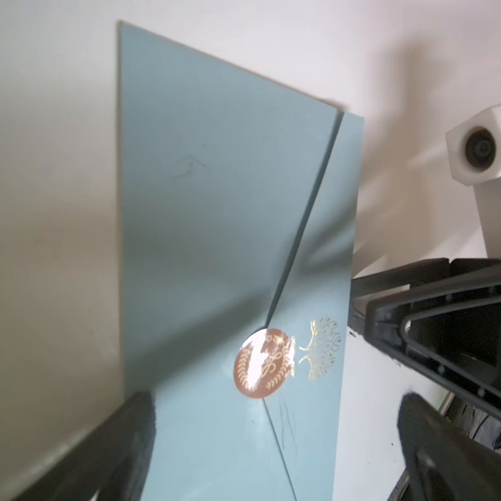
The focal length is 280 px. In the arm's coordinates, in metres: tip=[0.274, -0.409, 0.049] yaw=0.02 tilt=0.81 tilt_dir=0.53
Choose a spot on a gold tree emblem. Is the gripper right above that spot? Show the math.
Gold tree emblem: at (322, 349)
Spot straight below the gripper: (233, 376)
Offset right in the image ≈ 0.056 m
Offset up in the image ≈ -0.006 m, ignoring height (the point only appears above the landing spot because of the viewpoint)
Image right, in the arm's axes = (cos(yaw), sin(yaw)) = (cos(0.02), sin(0.02)) = (1.000, 0.020)
Image up, in the arm's axes = (-sin(yaw), cos(yaw)) = (-0.020, 1.000)
Move = offset right × image right + offset up × image up = 0.056 × (1.000, 0.020) + (-0.006) × (-0.020, 1.000) = (0.056, -0.005) m
Target = tip + move = (0.274, -0.409) + (0.056, -0.005) = (0.330, -0.414) m
Distance to move = √(0.056² + (-0.005)²) = 0.056 m
Lined up (within 0.02 m)? 0.056 ≥ 0.02, so no
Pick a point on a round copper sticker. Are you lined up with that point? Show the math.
Round copper sticker: at (264, 363)
Spot straight below the gripper: (233, 376)
Offset right in the image ≈ 0.017 m
Offset up in the image ≈ 0.000 m
Image right, in the arm's axes = (cos(yaw), sin(yaw)) = (cos(0.02), sin(0.02)) = (1.000, 0.020)
Image up, in the arm's axes = (-sin(yaw), cos(yaw)) = (-0.020, 1.000)
Move = offset right × image right + offset up × image up = 0.017 × (1.000, 0.020) + 0.000 × (-0.020, 1.000) = (0.017, 0.000) m
Target = tip + move = (0.274, -0.409) + (0.017, 0.000) = (0.291, -0.409) m
Distance to move = √(0.017² + 0.000²) = 0.017 m
Lined up (within 0.02 m)? 0.017 < 0.02, so yes
